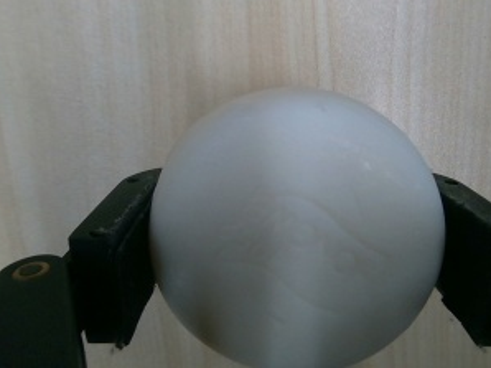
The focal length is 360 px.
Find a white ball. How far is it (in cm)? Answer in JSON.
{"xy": [297, 220], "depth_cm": 6.8}
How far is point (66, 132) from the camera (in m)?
0.117
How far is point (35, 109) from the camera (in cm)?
11.6
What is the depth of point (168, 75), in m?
0.115
